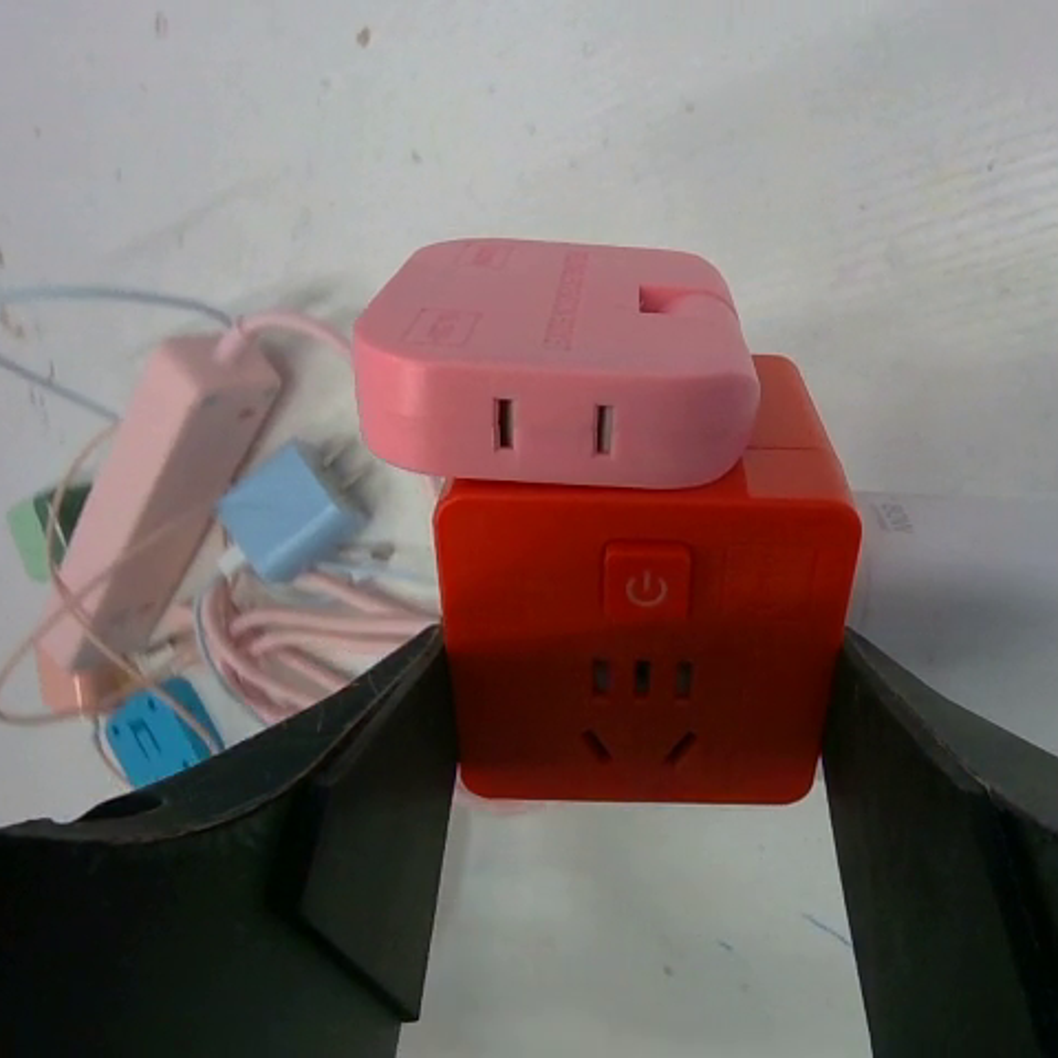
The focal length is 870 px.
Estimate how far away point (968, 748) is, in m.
0.091
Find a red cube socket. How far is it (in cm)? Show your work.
Location: (644, 640)
Endpoints: (444, 609), (853, 573)
Size in the image = sqrt((853 - 444)^2 + (609 - 573)^2) = 411 px
Real size: about 5.7 cm
Distance from the camera = focal length * real size / size in the image = 870 * 5.7 / 411 = 12.1 cm
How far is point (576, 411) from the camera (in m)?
0.106
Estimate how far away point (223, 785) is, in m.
0.081
